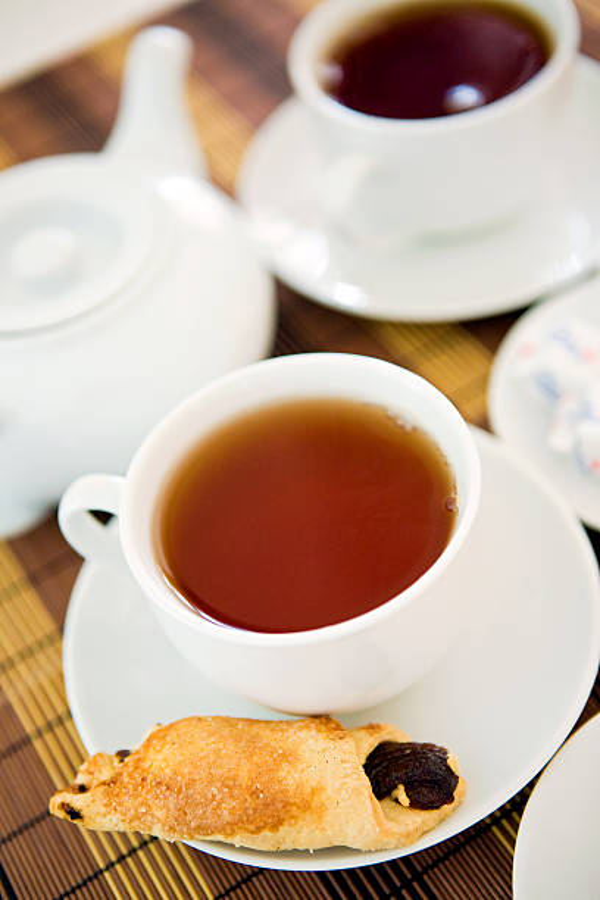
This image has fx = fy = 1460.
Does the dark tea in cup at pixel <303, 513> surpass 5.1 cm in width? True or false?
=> True
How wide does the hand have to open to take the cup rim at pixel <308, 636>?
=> Approximately 9.1 cm
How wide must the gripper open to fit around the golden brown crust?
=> Approximately 3.1 cm
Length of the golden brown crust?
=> Approximately 10.0 cm
